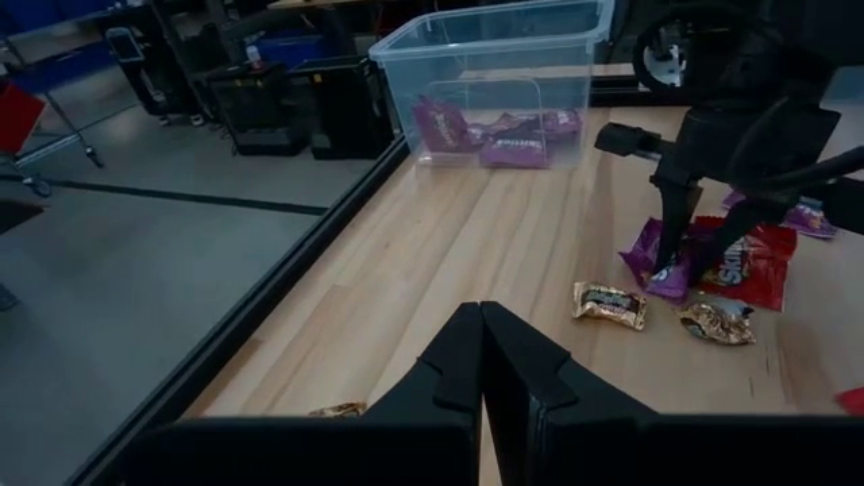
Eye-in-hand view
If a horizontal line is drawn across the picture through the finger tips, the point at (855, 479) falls below it.
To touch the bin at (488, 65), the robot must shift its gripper 4 cm to the right, 8 cm up and 39 cm forward.
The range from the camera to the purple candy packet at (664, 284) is 33 cm.
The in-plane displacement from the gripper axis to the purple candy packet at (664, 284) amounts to 16 cm to the right and 8 cm down.
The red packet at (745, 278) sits 30 cm from the gripper's fingertips.
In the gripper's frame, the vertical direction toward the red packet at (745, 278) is down.
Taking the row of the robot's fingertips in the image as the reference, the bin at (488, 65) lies above it.
